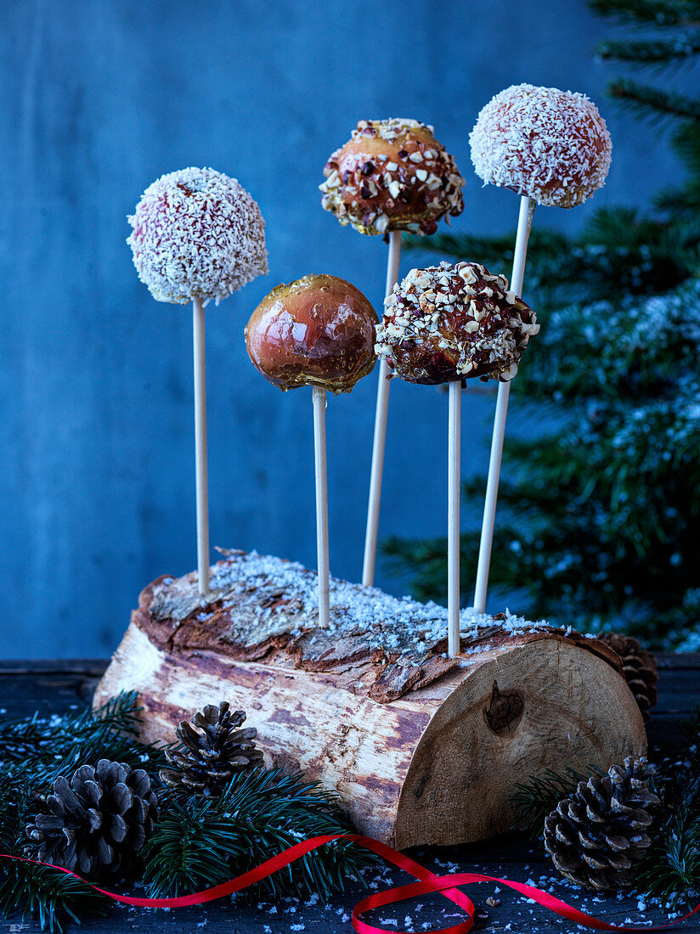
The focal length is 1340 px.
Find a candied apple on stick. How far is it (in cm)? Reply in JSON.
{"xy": [540, 174], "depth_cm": 60.8}
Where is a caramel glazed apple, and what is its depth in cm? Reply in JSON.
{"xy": [454, 326], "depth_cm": 56.5}
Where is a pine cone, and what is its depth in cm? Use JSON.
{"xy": [93, 819], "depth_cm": 56.0}
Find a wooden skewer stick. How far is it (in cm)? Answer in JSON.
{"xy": [499, 421], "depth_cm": 65.4}
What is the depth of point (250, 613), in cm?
67.6
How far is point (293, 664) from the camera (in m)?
0.63
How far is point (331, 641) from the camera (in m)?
0.64
